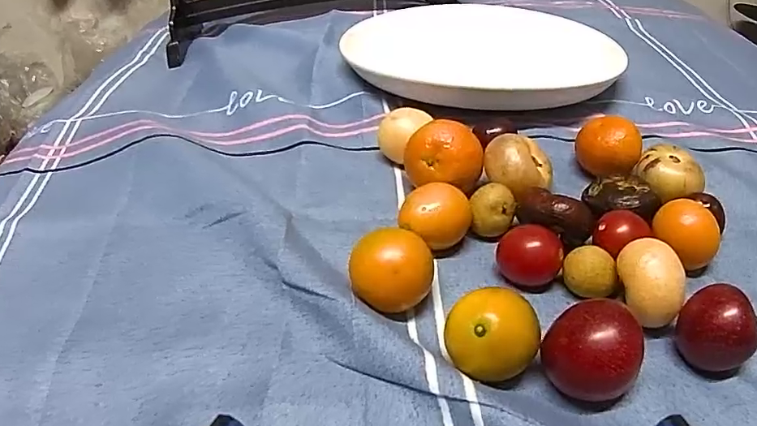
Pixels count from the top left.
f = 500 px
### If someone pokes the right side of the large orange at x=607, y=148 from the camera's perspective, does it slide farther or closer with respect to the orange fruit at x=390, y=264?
closer

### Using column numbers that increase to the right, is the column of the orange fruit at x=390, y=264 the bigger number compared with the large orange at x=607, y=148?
no

